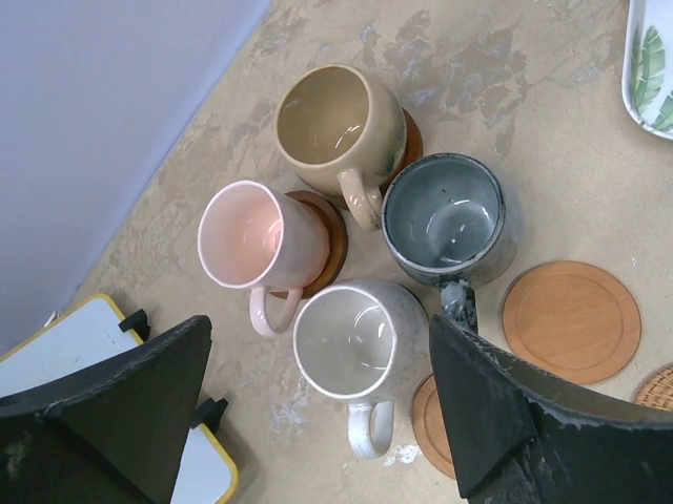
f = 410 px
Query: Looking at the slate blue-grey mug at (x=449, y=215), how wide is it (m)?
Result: 0.094 m
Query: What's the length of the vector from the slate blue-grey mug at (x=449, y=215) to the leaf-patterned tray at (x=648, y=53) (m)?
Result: 0.185 m
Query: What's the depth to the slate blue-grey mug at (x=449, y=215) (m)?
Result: 0.336 m
